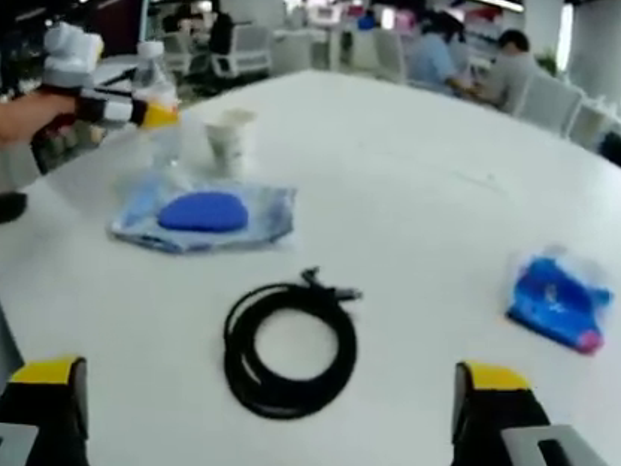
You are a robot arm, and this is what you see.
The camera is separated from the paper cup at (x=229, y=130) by 40 cm.
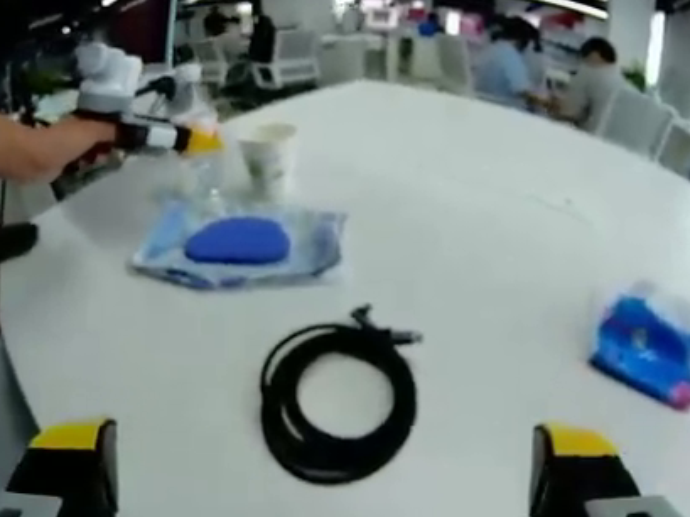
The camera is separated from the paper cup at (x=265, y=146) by 38 cm.
